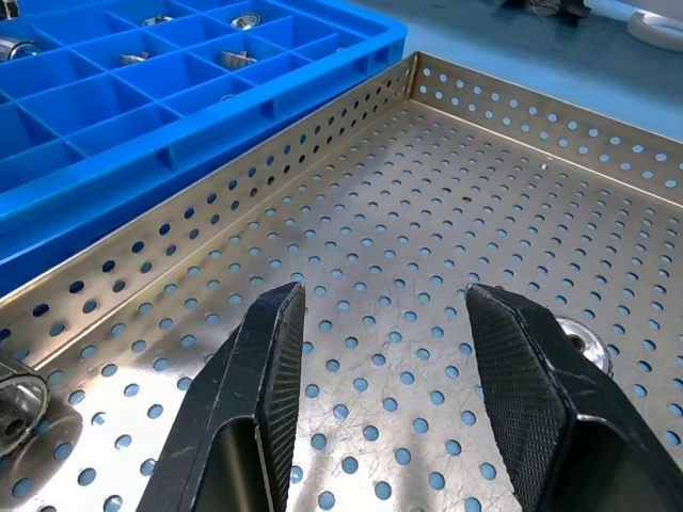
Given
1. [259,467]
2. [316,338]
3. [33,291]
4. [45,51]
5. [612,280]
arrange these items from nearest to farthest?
[259,467]
[33,291]
[316,338]
[612,280]
[45,51]

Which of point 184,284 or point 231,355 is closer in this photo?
point 231,355

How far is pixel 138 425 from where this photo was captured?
170mm

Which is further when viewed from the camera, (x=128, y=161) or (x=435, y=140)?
(x=435, y=140)

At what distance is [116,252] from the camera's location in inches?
7.46

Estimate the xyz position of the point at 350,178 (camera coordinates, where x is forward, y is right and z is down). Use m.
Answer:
(0.287, 0.012, -0.055)

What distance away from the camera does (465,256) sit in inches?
9.75

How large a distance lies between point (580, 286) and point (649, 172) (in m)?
0.133

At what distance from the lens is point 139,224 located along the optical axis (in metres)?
0.192

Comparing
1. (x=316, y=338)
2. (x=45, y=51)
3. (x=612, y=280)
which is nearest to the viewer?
(x=316, y=338)

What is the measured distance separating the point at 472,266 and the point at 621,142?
0.554 ft

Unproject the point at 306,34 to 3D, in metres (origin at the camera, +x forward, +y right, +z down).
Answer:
(0.366, -0.023, -0.196)

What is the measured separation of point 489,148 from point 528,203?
65mm

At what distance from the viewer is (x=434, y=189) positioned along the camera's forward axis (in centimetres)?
28.8

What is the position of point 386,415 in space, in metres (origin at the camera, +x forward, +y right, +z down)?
(0.181, 0.023, 0.067)

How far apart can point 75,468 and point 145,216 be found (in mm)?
105

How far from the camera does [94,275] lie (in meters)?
0.185

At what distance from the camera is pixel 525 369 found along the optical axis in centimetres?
7.1

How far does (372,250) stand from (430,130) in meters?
0.147

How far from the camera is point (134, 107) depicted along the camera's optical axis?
0.273 meters

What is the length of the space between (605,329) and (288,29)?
333 mm

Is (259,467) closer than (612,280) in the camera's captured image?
Yes

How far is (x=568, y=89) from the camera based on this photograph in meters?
0.406
